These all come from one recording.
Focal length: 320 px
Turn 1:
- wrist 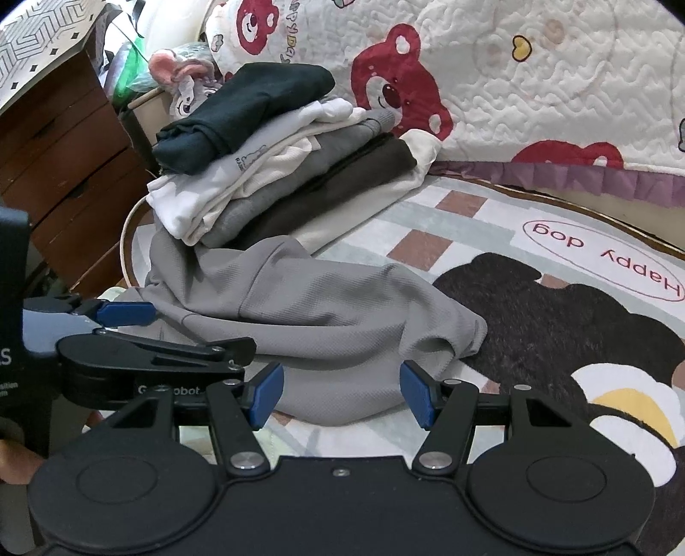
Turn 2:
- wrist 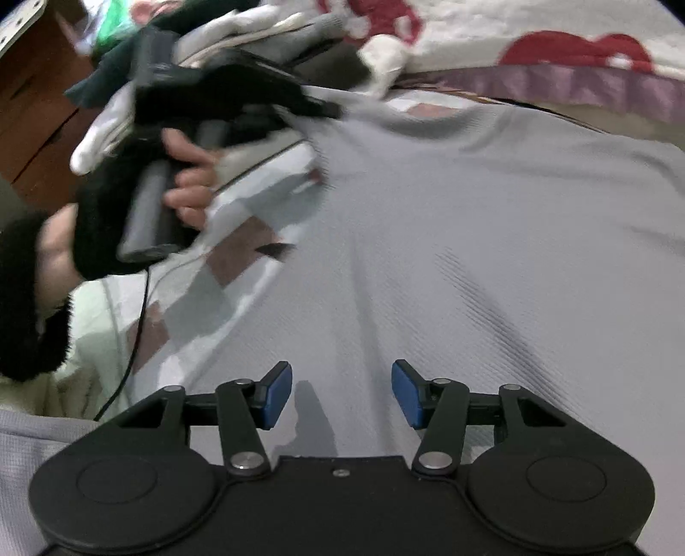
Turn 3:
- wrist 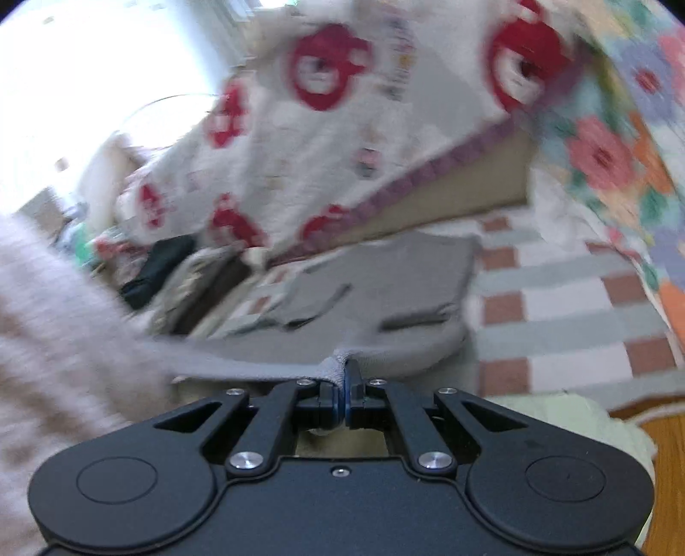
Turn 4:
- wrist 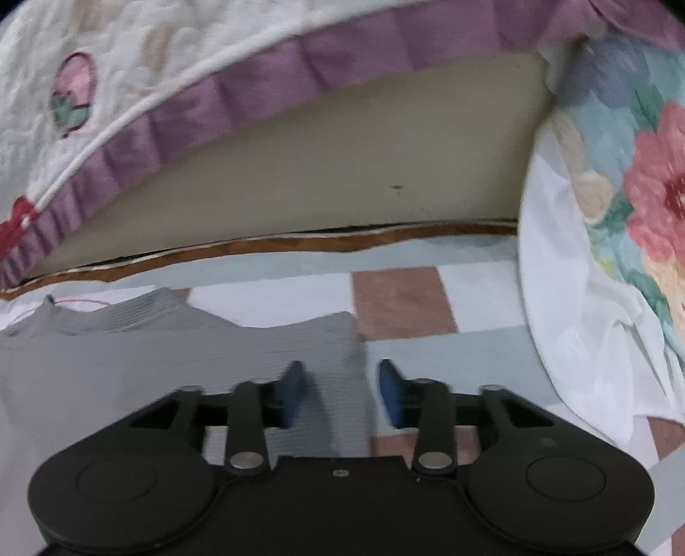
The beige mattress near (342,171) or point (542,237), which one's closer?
point (542,237)
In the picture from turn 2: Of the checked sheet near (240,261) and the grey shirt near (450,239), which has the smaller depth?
the grey shirt
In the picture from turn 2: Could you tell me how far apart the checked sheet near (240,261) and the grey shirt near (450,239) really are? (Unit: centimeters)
roughly 17.6 cm
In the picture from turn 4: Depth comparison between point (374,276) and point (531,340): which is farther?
point (374,276)
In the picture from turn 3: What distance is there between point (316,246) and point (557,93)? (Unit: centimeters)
roughly 75.8 cm
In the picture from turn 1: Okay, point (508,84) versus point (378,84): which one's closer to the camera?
point (508,84)
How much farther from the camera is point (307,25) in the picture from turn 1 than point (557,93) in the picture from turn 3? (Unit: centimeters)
8.8 cm
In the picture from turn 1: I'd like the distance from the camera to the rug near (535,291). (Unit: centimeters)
roughly 32.7 cm
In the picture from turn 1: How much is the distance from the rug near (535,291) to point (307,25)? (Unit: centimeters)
roughly 67.8 cm
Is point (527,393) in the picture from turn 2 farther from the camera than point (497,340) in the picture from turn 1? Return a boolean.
false
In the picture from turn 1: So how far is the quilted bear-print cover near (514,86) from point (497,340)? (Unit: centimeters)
roughly 37.3 cm
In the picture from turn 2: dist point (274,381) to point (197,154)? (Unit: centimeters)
roughly 15.0 cm
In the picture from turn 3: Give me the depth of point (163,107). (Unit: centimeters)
roughly 154.5 cm
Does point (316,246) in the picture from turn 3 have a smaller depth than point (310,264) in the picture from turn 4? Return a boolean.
false
